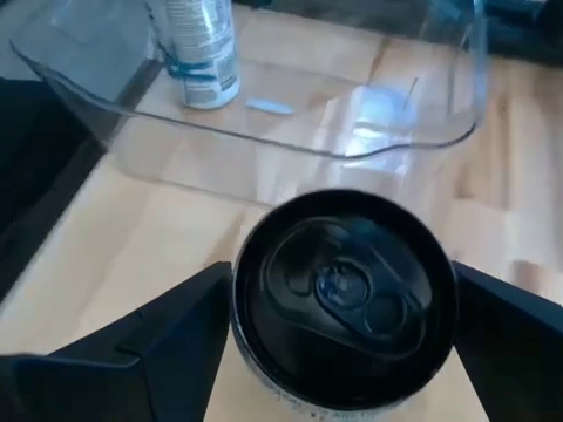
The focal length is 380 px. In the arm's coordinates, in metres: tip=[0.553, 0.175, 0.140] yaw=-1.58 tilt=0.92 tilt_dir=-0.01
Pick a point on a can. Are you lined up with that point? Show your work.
Can: at (197, 47)
Spot straight below the gripper: (340, 275)
Offset right in the image ≈ -0.086 m
Offset up in the image ≈ 0.197 m
Image right, in the arm's axes = (cos(yaw), sin(yaw)) = (cos(-1.58), sin(-1.58)) = (-0.009, -1.000)
Image up, in the arm's axes = (-sin(yaw), cos(yaw)) = (1.000, -0.009)
Move = offset right × image right + offset up × image up = -0.086 × (-0.009, -1.000) + 0.197 × (1.000, -0.009) = (0.198, 0.084) m
New position = tip + move = (0.553, 0.175) + (0.198, 0.084) = (0.751, 0.259) m
Length of the move = √(0.198² + 0.084²) = 0.215 m
Lined up (within 0.02 m)? 0.215 ≥ 0.02, so no
